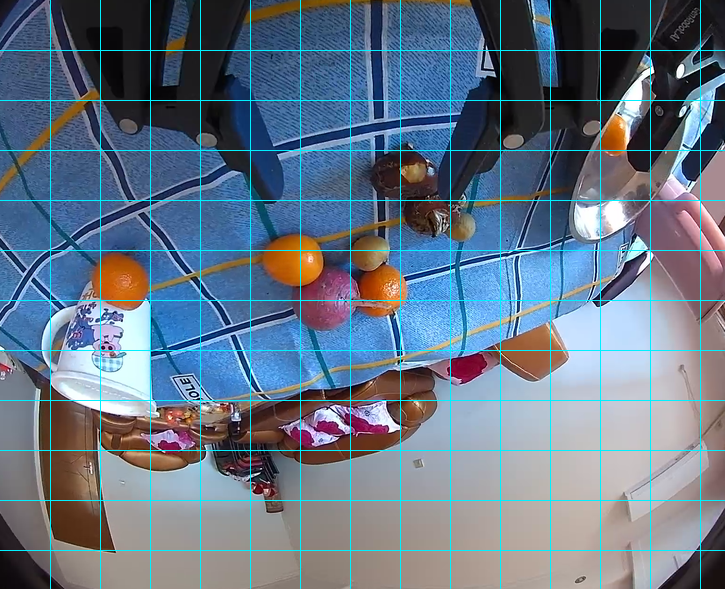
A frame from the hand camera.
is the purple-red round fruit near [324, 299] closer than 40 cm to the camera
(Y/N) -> Y
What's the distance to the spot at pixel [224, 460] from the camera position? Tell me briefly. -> Maybe 300.6 cm.
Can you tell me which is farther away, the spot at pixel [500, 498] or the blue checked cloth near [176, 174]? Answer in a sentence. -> The spot at pixel [500, 498] is deeper.
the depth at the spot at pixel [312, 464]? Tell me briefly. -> Around 302.3 cm.
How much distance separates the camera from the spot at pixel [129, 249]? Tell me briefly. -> 16.0 cm.
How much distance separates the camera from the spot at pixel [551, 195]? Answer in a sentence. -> That's 22.8 cm.
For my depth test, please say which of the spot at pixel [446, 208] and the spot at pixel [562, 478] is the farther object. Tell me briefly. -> Probably the spot at pixel [562, 478].
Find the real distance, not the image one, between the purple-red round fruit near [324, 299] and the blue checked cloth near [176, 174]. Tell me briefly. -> Around 13.1 cm, point to point.
